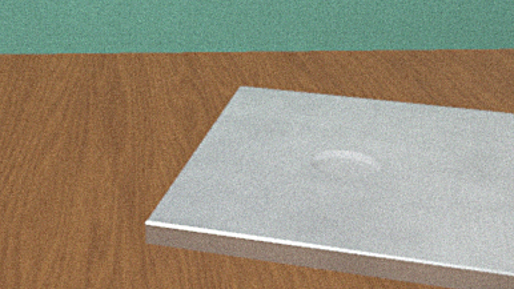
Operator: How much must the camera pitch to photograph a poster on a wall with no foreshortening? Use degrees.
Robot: 23 deg.
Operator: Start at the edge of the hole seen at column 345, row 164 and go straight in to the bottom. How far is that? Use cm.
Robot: 0.3cm.
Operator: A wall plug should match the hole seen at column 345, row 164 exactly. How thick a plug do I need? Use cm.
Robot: 2.8cm.
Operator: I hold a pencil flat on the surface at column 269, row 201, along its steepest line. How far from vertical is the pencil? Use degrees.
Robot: 90 deg.
